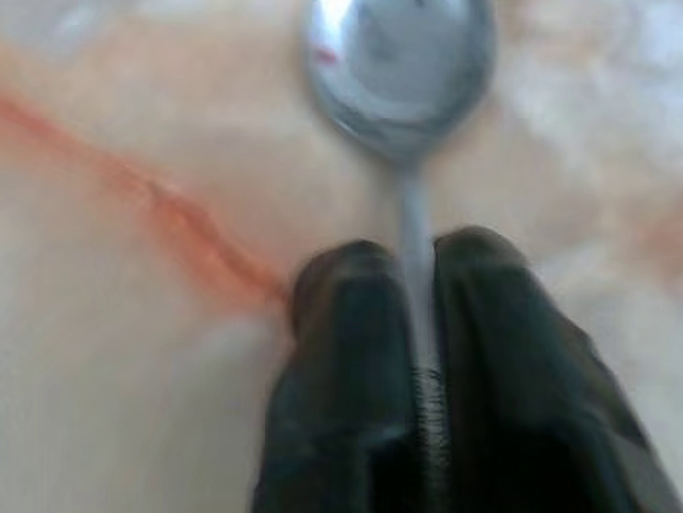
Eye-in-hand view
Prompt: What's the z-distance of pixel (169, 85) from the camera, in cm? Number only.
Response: 12.2

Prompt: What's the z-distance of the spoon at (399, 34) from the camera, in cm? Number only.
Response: 12.8

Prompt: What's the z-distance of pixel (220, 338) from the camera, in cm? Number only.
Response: 9.6

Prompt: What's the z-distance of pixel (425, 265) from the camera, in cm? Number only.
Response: 10.7

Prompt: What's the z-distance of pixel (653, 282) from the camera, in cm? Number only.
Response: 11.0

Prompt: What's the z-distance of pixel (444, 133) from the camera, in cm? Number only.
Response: 12.5

